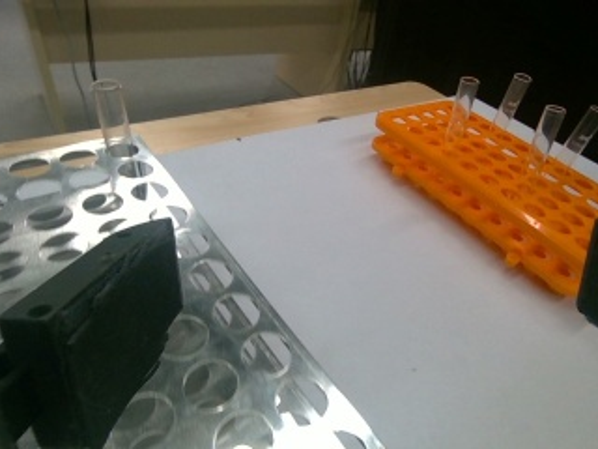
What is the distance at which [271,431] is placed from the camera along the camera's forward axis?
13.7 cm

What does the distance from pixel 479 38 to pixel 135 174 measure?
1293mm

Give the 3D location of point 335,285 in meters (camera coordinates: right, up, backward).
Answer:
(0.026, -0.043, -0.288)

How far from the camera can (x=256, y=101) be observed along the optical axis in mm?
2070

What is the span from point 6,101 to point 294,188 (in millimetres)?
1930

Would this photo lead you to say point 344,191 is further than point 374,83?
No

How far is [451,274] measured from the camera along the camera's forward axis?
1.013 feet

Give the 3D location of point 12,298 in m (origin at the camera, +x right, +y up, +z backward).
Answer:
(-0.111, -0.029, -0.167)

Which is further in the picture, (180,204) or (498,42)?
(498,42)

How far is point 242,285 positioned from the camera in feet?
0.60

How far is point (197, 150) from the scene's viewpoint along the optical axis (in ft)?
1.31

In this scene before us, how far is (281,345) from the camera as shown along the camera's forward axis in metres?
0.16

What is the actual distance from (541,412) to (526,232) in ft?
0.43

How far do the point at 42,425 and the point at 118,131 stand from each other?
20.0 centimetres

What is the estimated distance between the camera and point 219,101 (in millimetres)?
2023

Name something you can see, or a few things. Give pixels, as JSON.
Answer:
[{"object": "single clear glass tube", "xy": [111, 111]}]

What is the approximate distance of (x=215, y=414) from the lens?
0.14 m

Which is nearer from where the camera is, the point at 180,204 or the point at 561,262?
the point at 180,204
